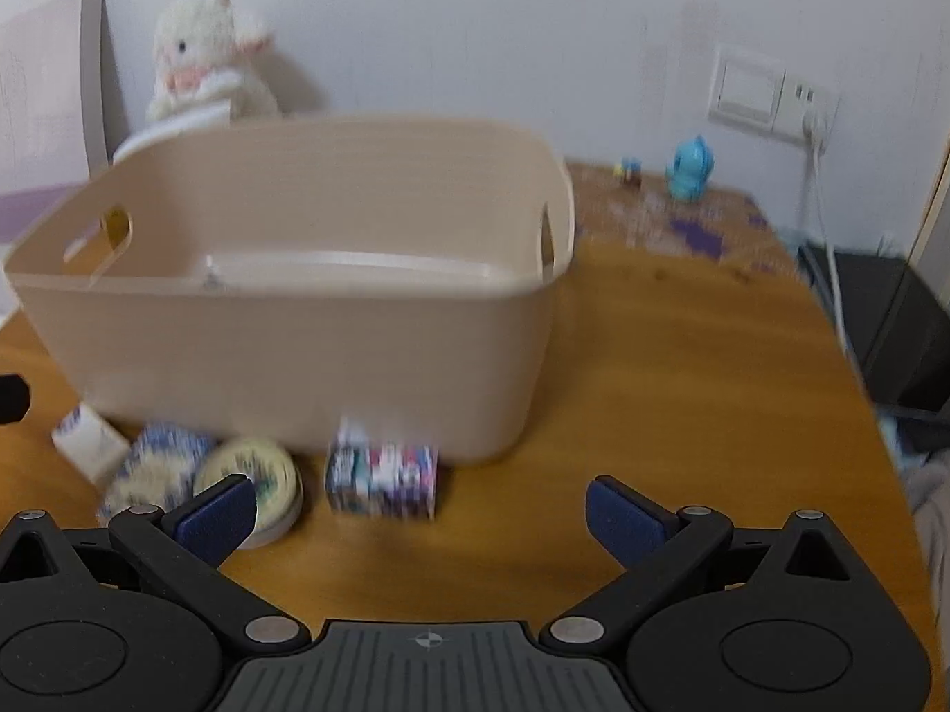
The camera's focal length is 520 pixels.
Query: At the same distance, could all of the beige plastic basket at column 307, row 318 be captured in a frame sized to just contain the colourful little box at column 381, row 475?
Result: No.
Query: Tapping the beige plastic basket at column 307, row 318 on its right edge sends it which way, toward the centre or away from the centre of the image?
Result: Away from the centre.
